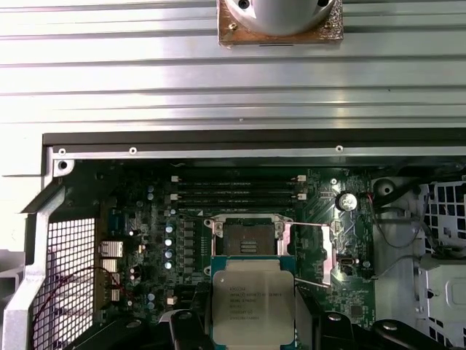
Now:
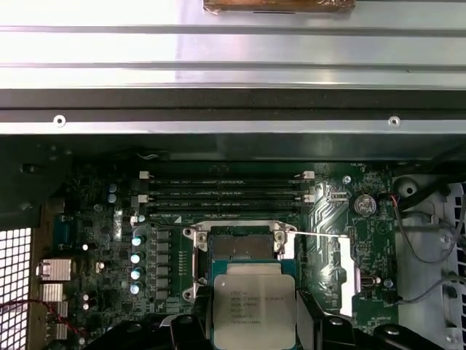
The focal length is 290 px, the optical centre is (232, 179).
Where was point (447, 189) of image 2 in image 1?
[418, 189]
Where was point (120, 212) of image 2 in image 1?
[156, 207]
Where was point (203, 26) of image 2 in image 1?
[219, 58]
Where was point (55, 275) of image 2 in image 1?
[111, 253]
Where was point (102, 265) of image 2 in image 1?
[143, 247]
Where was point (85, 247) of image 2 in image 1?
[131, 233]
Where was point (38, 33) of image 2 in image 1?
[90, 67]
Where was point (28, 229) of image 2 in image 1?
[93, 219]
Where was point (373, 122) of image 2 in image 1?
[325, 149]
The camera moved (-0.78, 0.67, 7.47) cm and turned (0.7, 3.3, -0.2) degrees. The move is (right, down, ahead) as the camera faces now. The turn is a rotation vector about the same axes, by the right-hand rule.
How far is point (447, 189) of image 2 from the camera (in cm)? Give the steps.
Match in image 1: (418, 189)
Lens distortion: small
Without the rotation = (418, 189) rotated by (-0.7, -3.3, 0.2) degrees = (395, 193)
Parallax in x = 395 - 447 = -52 px
Pixels from centre = 395 - 232 = 163 px
Depth = (focal length * move right - pixels from centre * move ahead) / parallax = (290 * (-0.78) - 163 * 7.47) / (-52) = (-226.2 - 1217.61) / (-52) = -1443.81 / (-52) = 27.8 cm
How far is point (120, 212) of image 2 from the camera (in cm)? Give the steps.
Match in image 1: (156, 207)
Lens distortion: small
Without the rotation = (156, 207) rotated by (-0.7, -3.3, 0.2) degrees = (138, 211)
Parallax in x = 138 - 120 = 18 px
Pixels from centre = 138 - 232 = -94 px
Depth = (focal length * move right - pixels from centre * move ahead) / parallax = (290 * (-0.78) - (-94) * 7.47) / 18 = (-226.2 - (-702.18)) / 18 = 475.98 / 18 = 26.4 cm
